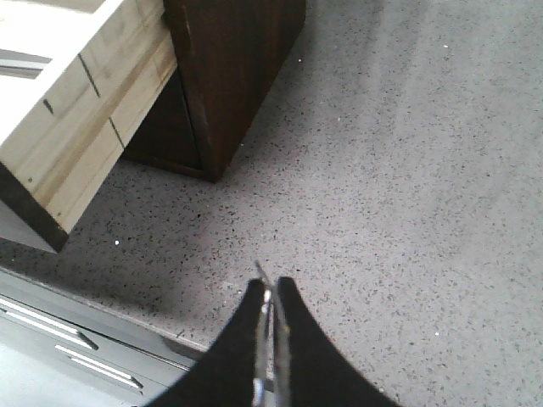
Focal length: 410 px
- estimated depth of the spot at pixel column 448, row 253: 12 in
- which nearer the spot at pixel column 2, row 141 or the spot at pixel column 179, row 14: the spot at pixel column 2, row 141
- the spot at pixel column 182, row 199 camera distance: 13 in
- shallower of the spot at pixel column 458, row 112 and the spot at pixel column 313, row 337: the spot at pixel column 313, row 337
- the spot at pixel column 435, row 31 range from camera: 19 in
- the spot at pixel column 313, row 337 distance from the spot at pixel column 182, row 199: 11 in
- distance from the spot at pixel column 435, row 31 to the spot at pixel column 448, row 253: 11 in
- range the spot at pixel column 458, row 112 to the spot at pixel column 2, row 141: 14 in
